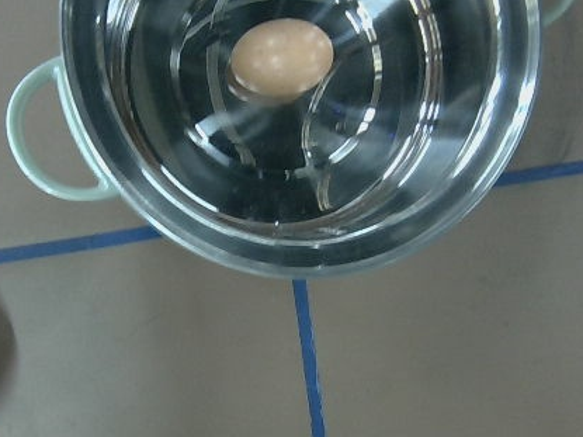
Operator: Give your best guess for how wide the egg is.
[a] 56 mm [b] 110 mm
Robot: [a] 56 mm
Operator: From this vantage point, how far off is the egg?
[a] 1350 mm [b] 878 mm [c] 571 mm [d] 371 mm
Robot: [d] 371 mm
